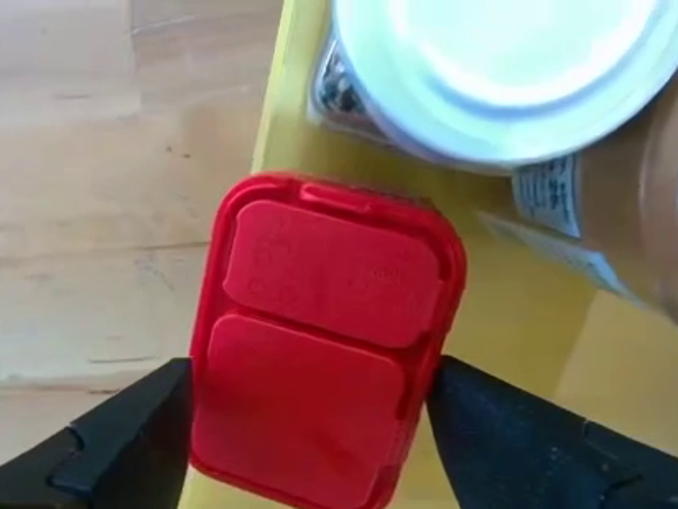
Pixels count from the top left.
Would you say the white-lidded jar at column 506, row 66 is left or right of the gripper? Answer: right
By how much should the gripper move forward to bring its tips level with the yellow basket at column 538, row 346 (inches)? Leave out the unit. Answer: 2.8
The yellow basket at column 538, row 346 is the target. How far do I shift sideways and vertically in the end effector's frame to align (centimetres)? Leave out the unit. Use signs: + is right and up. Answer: +8.2, -2.7
